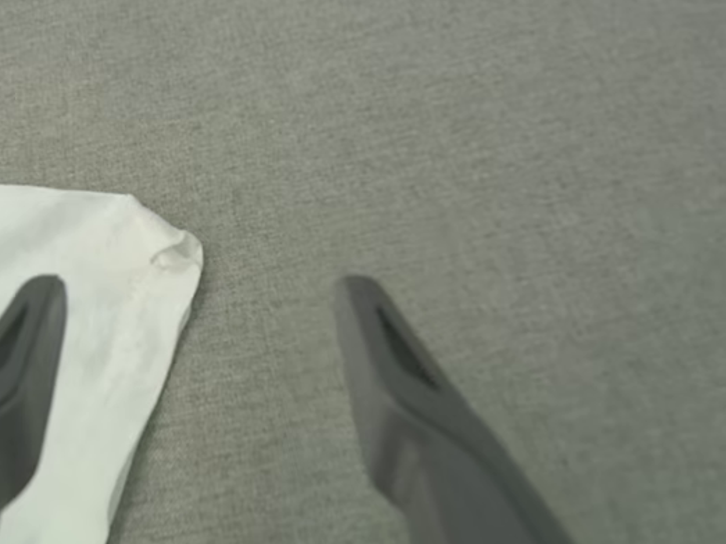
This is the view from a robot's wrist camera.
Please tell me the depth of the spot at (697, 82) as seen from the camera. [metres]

I'd estimate 0.237 m.

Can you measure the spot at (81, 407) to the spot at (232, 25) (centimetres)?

It's about 14.9 cm.

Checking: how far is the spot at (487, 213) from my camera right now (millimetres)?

About 211 mm from the camera.

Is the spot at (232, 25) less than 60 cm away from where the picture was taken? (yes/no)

Yes.

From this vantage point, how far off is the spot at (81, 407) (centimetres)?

It's roughly 17.3 cm from the lens.

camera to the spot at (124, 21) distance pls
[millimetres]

Roughly 244 mm from the viewpoint.

